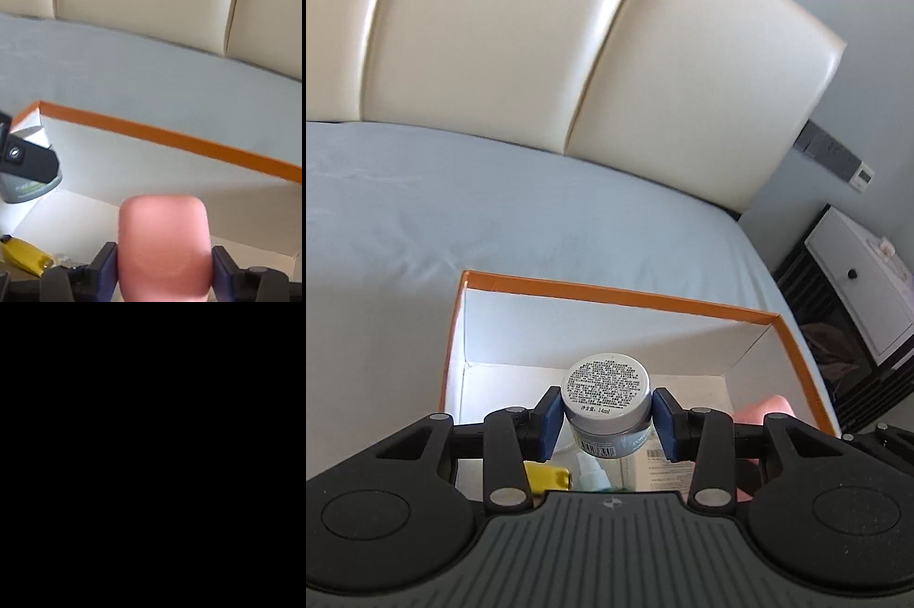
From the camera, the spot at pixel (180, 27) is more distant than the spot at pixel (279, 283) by 0.66 metres.
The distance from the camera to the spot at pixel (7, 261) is 0.26 metres.
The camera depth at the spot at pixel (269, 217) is 0.30 metres.
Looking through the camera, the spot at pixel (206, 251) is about 0.12 metres away.
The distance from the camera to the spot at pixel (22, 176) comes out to 0.15 metres.
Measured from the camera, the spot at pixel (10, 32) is 0.80 metres away.
